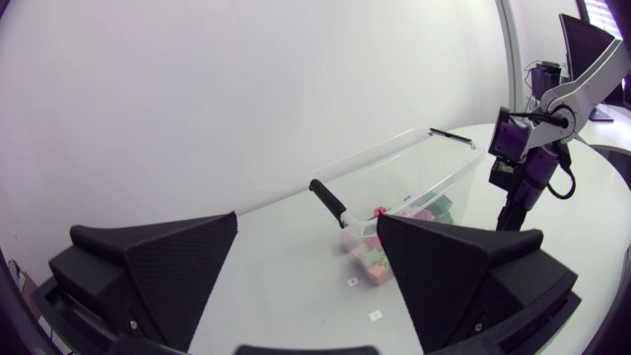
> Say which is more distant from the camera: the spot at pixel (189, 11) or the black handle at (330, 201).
My answer is the spot at pixel (189, 11).
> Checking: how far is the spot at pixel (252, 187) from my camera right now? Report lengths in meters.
I'd say 0.653 m.
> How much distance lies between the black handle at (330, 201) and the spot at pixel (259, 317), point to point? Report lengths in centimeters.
My estimate is 25.6 cm.
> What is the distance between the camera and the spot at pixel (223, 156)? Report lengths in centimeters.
Somewhere near 59.6 cm.
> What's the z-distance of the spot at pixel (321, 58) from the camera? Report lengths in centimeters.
It's 59.3 cm away.
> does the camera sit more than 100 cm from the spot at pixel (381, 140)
nope
